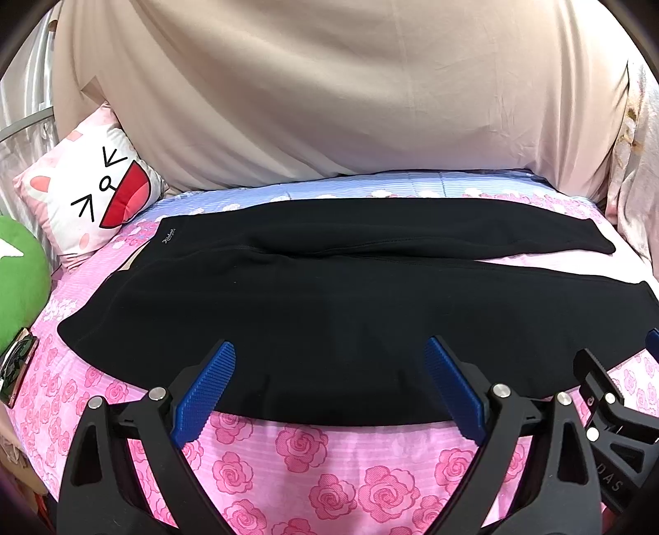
- Could you tell me how far apart the surface at (369,299) and the surface at (367,64) really are? No need to be exact.
- 0.36 m
- Tell me which of the surface at (357,268) and the surface at (413,136) sits nearer to the lens.
- the surface at (357,268)
- Tell me which of the surface at (369,299) and the surface at (143,199) sits nearer to the lens.
- the surface at (369,299)
- Distance between the surface at (339,451) and the surface at (143,199) please
No need to be exact.
- 0.69 m
- How far away does the surface at (488,84) sit from the point where this was shot? No need to be exact.
- 0.29 m
- depth of the surface at (367,64)
No need to be exact.
- 0.30 m
- Find the depth of the surface at (339,451). No need to be exact.
- 0.13 m
